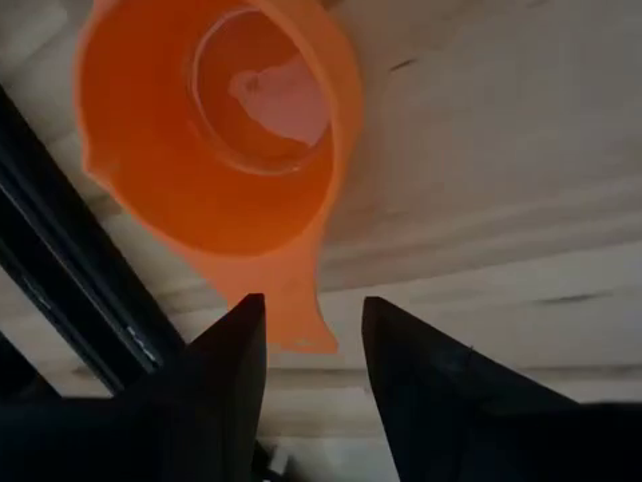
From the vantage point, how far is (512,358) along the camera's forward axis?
201 millimetres

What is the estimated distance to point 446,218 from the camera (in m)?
0.172

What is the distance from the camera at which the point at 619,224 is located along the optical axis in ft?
0.511

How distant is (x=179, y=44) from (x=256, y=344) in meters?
0.117

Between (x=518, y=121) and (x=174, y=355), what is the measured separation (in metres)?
0.219

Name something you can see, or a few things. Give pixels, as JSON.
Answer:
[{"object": "black frame rail", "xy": [28, 228]}]

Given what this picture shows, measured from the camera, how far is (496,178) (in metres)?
0.158

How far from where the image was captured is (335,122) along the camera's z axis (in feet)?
0.352

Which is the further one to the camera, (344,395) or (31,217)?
(344,395)

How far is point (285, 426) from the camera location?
0.285m

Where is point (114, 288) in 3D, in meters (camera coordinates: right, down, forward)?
(-0.115, 0.026, 0.231)

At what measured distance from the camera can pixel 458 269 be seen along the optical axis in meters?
0.183

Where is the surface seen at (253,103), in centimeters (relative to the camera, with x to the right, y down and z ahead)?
(-2.6, -5.3, 16.5)

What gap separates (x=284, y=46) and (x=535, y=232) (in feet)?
0.370

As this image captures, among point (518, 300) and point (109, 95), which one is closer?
point (109, 95)

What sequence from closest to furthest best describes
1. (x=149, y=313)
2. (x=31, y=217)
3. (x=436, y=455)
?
(x=436, y=455) < (x=31, y=217) < (x=149, y=313)

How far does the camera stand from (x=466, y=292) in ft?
0.617

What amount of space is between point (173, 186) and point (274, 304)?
0.057 metres
